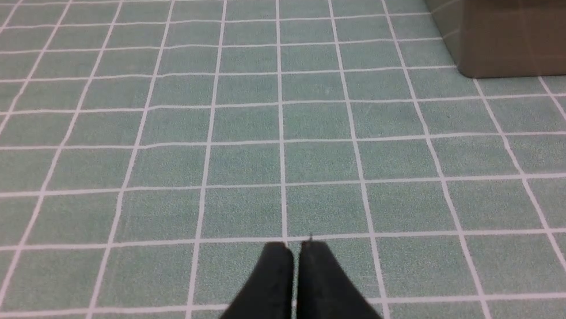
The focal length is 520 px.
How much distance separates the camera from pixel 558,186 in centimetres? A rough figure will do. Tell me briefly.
In this image, the depth of pixel 558,186 is roughly 31 cm.
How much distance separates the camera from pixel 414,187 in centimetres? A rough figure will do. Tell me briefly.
In this image, the depth of pixel 414,187 is roughly 30 cm.
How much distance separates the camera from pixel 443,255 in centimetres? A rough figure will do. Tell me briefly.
In this image, the depth of pixel 443,255 is roughly 27 cm.
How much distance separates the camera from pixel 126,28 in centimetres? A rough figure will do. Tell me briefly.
In this image, the depth of pixel 126,28 is roughly 43 cm.
